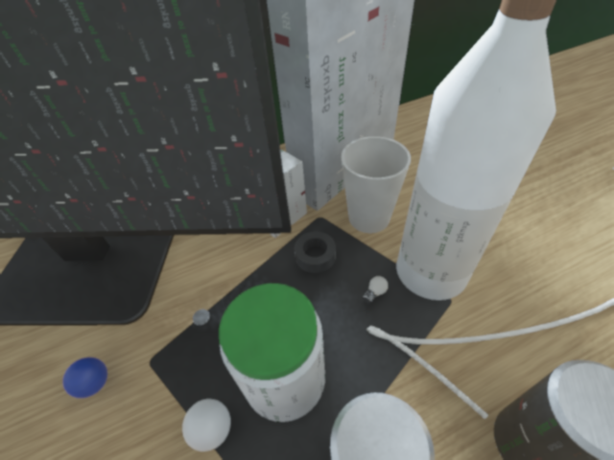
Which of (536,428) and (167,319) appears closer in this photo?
(536,428)

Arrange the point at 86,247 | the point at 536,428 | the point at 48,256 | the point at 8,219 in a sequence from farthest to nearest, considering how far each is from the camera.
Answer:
the point at 48,256 > the point at 86,247 > the point at 8,219 > the point at 536,428

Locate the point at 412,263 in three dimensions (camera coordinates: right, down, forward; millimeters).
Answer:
(119, 37, 407)

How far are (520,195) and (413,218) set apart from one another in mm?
267

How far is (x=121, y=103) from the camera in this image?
295 millimetres

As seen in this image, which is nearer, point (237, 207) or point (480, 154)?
point (480, 154)

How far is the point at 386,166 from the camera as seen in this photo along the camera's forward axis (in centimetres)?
48.4

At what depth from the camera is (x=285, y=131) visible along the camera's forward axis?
1.541ft

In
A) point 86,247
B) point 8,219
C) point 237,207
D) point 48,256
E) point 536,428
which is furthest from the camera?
point 48,256

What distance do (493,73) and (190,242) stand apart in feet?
1.361

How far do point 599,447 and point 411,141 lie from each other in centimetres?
50.3

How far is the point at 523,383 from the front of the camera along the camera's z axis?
1.191 feet

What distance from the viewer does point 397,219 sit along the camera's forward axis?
0.516 meters

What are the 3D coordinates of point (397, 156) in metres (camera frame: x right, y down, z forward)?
(0.116, -0.094, 0.461)

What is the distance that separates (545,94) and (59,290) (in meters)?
0.552

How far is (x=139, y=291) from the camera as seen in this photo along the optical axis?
45.0 centimetres

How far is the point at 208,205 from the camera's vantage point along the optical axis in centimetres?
38.5

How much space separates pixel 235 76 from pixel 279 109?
556mm

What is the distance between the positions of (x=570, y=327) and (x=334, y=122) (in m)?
0.359

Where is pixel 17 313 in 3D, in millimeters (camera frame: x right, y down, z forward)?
(-354, 103, 440)

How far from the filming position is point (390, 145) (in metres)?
0.461

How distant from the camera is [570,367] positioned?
0.254 meters

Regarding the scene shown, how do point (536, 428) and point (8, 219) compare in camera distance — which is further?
point (8, 219)
